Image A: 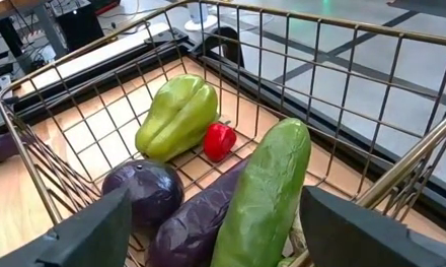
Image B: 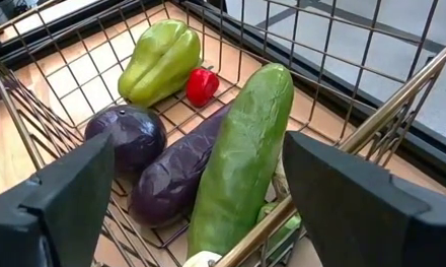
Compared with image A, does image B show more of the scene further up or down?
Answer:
down
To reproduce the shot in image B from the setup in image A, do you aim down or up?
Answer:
down
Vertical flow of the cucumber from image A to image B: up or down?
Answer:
up
